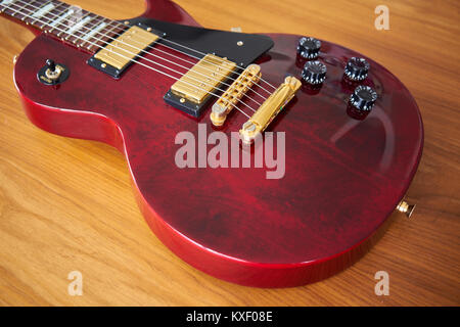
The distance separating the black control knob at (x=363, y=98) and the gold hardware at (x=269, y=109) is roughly 9.7 cm.
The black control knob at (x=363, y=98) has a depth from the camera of 62.2 cm.
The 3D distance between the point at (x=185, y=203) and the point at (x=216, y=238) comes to 4.6 cm.
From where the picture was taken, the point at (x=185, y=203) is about 56.9 cm away.
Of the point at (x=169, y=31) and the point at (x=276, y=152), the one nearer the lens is the point at (x=276, y=152).
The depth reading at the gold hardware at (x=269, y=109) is 61.7 cm.
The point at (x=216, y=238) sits 55.0 cm from the camera.
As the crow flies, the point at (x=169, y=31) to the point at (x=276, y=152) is 21.3 cm.
